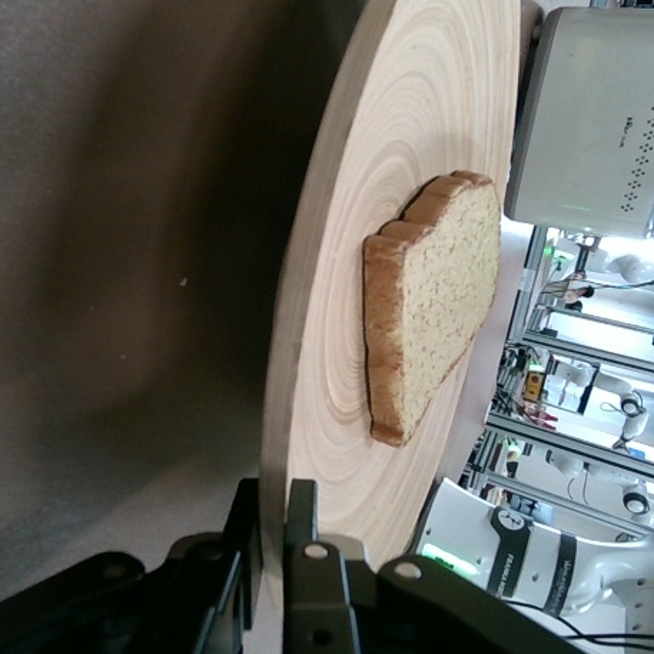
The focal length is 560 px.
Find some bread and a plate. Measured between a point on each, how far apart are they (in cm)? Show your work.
Bread: pixel (428, 304), depth ~ 27.1 cm
Plate: pixel (420, 173), depth ~ 27.6 cm
Offset across the image ~ 6.5 cm
Depth offset = 27.6 - 27.1 = 0.5 cm
Straight-line distance = sqrt(offset across the image**2 + depth offset**2) = sqrt(6.5**2 + 0.5**2) = 6.5 cm
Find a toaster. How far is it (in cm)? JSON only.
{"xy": [614, 110], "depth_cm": 60.3}
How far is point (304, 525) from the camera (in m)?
0.133
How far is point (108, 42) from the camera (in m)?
0.125
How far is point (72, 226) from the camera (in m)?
0.129
